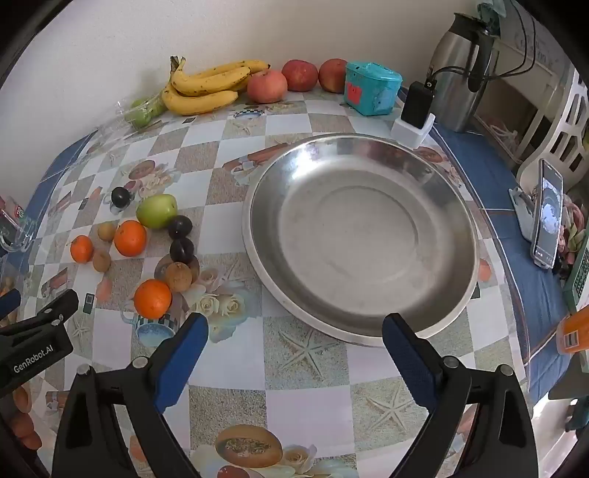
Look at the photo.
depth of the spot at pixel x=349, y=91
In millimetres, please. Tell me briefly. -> Around 309 millimetres.
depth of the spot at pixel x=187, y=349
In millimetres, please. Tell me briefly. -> Around 85 millimetres.
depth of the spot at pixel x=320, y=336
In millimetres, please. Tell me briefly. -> Around 173 millimetres.
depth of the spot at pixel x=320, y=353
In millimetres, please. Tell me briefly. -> Around 167 millimetres.
